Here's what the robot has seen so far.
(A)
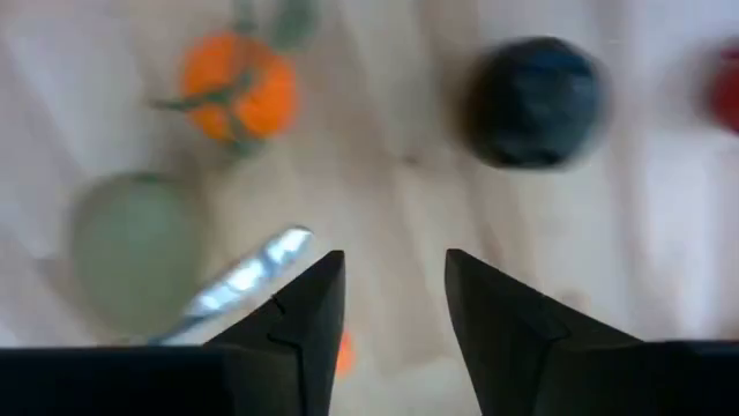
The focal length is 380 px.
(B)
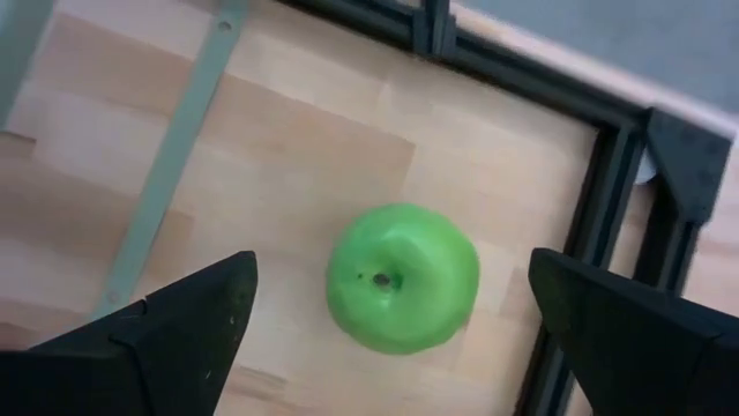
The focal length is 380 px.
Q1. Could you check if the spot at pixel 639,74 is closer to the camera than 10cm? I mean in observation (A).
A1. No

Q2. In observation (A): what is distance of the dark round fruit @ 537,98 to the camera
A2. 13.9cm

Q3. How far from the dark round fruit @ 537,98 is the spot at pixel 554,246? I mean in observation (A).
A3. 10.8cm

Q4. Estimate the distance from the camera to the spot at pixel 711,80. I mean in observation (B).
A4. 25.9cm

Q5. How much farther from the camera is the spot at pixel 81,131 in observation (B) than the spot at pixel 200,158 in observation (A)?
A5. 4.2cm

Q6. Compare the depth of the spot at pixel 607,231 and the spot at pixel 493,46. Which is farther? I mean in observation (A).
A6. The spot at pixel 607,231

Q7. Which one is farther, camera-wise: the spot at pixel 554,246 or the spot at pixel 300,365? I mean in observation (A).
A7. The spot at pixel 554,246

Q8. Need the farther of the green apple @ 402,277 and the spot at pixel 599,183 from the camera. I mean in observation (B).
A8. The spot at pixel 599,183

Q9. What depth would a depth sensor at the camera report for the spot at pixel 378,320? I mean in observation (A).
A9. 21.4cm

